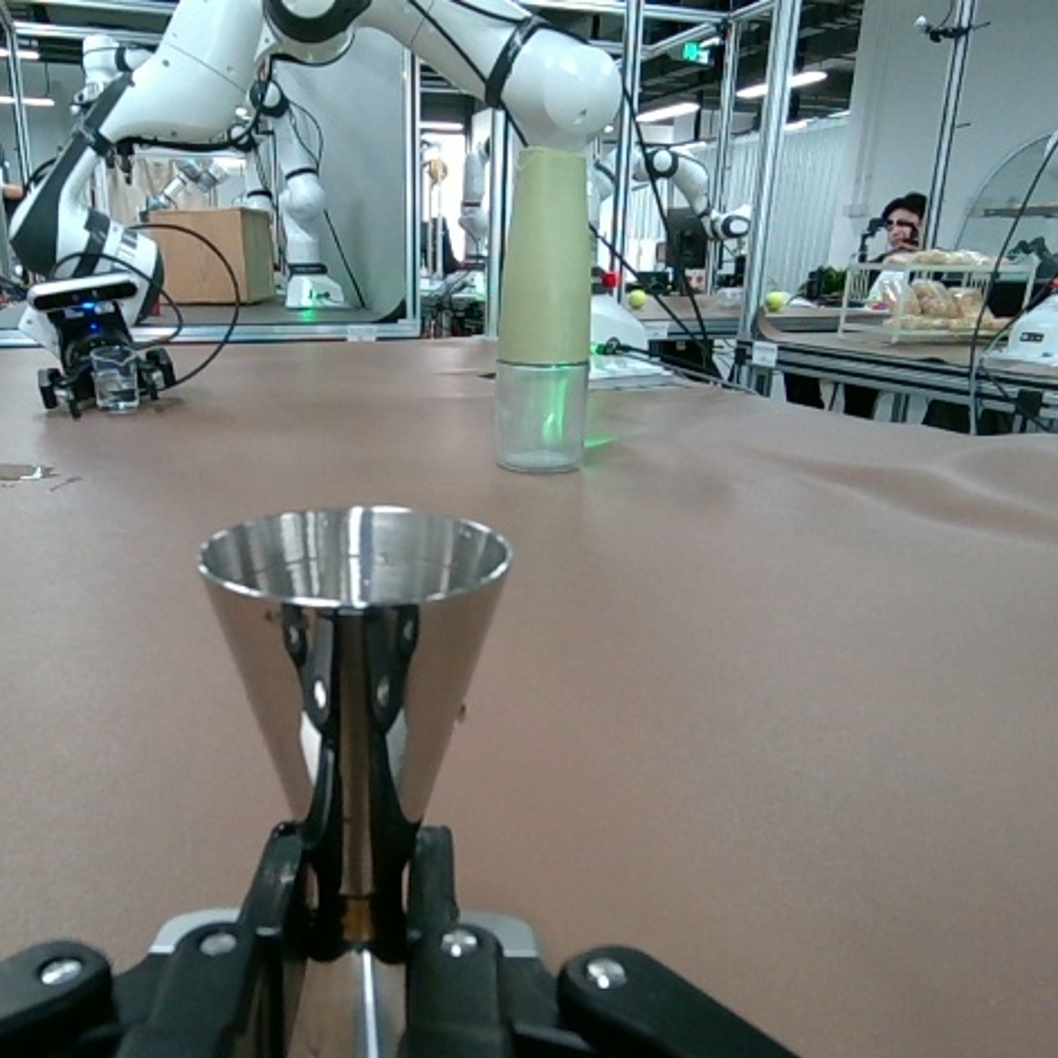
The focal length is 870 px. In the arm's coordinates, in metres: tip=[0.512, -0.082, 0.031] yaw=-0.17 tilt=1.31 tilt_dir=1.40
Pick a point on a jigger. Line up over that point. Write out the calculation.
Jigger: at (358, 609)
Where the gripper would land: (368, 1046)
Error right in the picture ~ 0.004 m
Error up in the picture ~ -0.024 m (measured parallel to the ground, though from here the point appears above the landing spot)
Picture right, in the arm's axes = (cos(yaw), sin(yaw)) = (cos(-0.17), sin(-0.17)) = (0.986, -0.169)
Picture up, in the arm's axes = (-sin(yaw), cos(yaw)) = (0.169, 0.986)
Move = error right * picture right + error up * picture up = 0.004 * (0.986, -0.169) + (-0.024) * (0.169, 0.986) = (0.000, -0.024) m
Target = tip + move = (0.512, -0.082) + (0.000, -0.024) = (0.512, -0.106) m
Length of the move = sqrt(0.000**2 + (-0.024)**2) = 0.024 m
Lined up already (within 0.02 m)? 0.024 >= 0.02, so no
